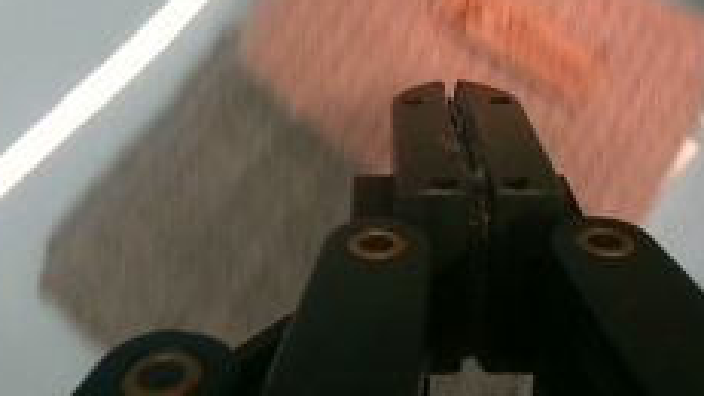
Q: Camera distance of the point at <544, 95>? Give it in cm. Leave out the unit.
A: 15
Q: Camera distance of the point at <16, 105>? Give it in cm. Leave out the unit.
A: 15
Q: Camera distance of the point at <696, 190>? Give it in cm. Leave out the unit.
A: 15
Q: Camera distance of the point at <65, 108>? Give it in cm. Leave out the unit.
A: 15
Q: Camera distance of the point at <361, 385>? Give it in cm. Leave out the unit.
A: 6
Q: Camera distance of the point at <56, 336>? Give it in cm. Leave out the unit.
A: 16
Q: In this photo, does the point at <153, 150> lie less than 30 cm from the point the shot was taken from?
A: yes
